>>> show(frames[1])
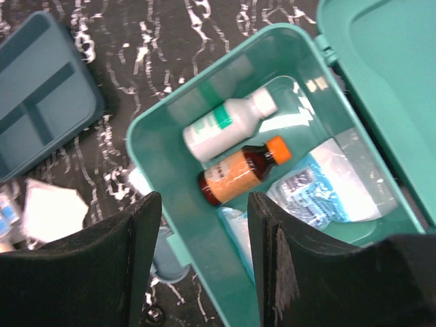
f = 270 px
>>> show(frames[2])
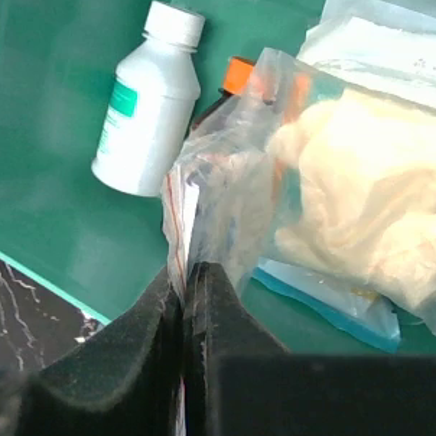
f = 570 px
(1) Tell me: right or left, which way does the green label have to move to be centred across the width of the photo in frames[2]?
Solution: Right
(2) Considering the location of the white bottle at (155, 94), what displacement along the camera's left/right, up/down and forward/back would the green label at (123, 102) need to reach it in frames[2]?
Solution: Right: 0.7 in, then up: 0.1 in, then back: 0.3 in
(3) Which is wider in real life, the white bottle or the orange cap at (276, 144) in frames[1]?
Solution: The white bottle
